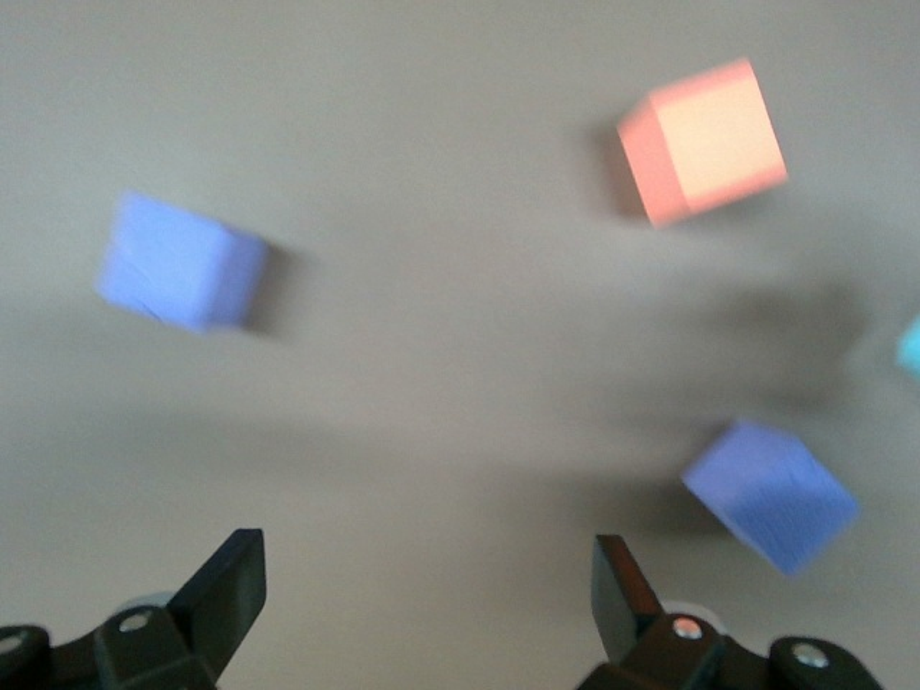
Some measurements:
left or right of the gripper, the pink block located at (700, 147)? right
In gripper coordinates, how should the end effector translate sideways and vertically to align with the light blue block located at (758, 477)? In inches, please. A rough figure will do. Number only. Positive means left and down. -7, 1
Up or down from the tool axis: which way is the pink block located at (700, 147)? up
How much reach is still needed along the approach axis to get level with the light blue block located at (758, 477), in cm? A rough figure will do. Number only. 17
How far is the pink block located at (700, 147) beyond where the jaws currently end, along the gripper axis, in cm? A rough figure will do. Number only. 15
